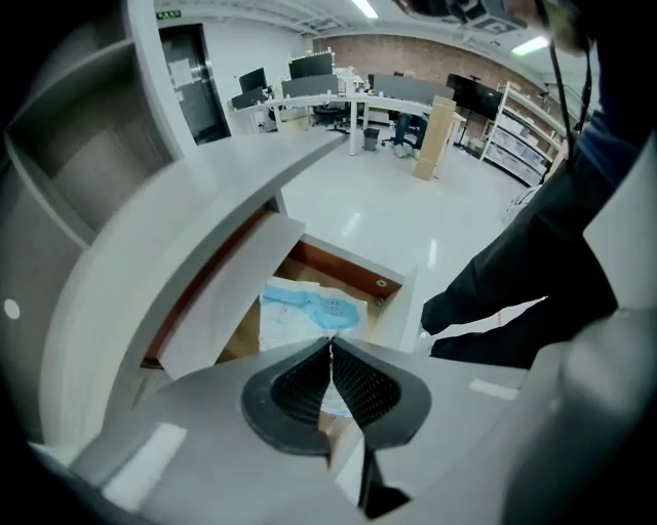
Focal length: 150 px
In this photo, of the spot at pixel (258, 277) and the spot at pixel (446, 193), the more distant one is the spot at pixel (446, 193).
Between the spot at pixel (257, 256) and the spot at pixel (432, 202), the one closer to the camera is the spot at pixel (257, 256).
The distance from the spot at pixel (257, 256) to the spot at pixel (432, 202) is 1.64 meters.
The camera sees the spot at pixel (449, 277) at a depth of 0.86 meters.
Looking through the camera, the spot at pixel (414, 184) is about 1.43 meters away.
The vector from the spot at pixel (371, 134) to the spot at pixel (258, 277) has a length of 2.49 meters.
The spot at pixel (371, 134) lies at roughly 1.75 meters from the camera.
